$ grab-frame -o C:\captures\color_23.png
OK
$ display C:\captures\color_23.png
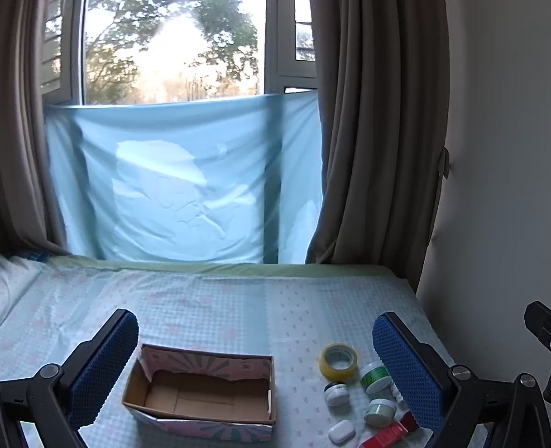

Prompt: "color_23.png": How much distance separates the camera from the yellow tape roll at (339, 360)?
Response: 66.8 cm

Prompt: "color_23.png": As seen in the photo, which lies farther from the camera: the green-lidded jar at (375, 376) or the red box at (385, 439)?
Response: the green-lidded jar

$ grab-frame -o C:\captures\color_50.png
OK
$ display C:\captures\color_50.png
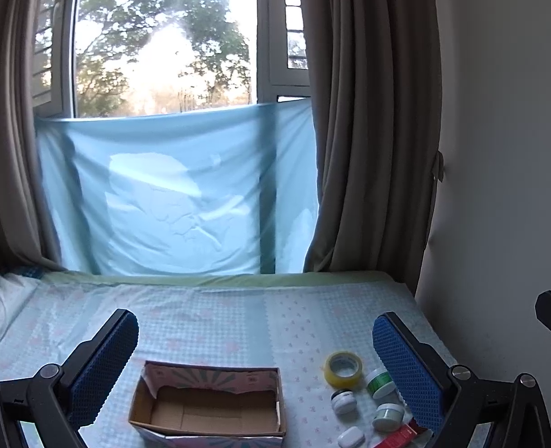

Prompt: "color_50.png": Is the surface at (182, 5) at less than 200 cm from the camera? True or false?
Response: true

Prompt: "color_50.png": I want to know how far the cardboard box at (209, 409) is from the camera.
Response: 53.5 cm

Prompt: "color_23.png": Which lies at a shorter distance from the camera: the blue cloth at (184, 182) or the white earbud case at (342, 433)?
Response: the white earbud case

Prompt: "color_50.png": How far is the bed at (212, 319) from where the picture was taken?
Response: 83.0 cm

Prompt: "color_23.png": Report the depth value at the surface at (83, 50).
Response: 87.8 cm

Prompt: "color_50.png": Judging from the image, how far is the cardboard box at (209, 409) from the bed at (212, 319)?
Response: 32.8 cm

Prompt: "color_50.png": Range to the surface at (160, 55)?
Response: 93.5 cm

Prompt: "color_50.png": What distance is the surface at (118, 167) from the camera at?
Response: 107.2 cm

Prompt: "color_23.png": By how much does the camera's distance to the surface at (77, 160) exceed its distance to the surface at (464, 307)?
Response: 28.6 cm

